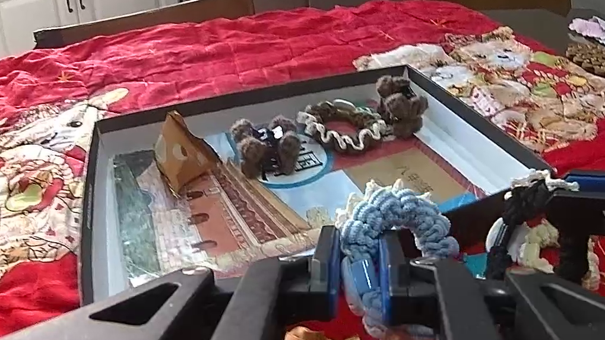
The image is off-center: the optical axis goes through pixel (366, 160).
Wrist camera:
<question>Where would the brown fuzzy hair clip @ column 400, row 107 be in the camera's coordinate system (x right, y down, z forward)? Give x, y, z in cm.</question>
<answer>(3.6, -2.2, 38.2)</answer>
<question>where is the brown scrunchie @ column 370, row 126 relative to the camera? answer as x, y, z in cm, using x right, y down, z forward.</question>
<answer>(1.1, -0.5, 39.7)</answer>
